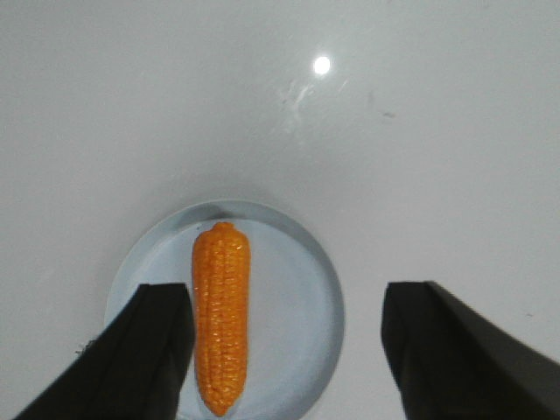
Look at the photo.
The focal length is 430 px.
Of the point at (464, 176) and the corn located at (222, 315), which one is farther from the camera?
the point at (464, 176)
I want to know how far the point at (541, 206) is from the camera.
36.8 cm
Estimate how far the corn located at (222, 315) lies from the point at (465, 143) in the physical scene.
25.0 cm
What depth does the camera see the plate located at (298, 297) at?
35.0 cm
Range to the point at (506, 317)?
35.2 cm
